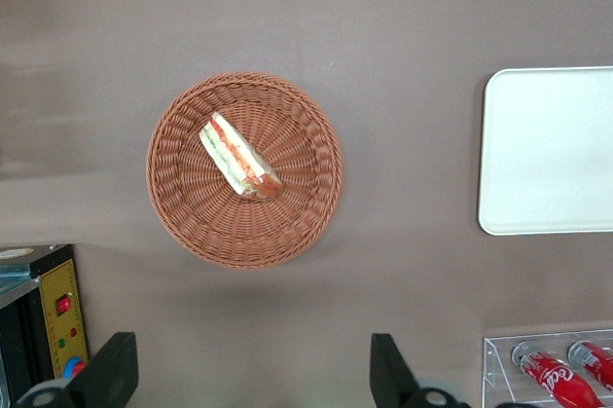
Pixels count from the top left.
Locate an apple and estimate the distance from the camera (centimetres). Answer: No apple in view, so I can't say.
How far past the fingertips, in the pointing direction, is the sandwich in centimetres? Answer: 39.0 cm.
